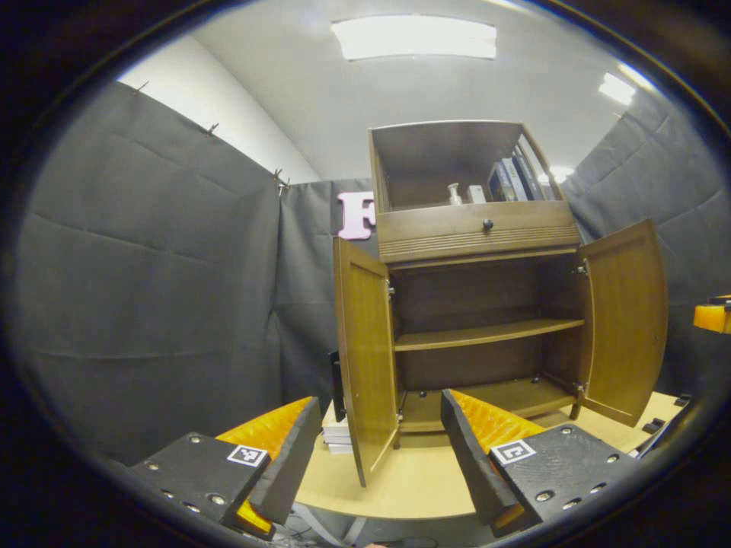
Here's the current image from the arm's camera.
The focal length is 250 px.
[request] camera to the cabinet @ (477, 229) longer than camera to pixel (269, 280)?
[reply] no
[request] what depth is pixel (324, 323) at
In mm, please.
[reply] 1259 mm.
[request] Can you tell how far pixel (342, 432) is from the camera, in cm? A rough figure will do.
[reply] 62 cm or so.
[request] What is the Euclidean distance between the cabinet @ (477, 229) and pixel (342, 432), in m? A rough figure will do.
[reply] About 0.82 m apart.
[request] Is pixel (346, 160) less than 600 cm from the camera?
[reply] yes
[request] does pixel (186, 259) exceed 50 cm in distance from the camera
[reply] yes
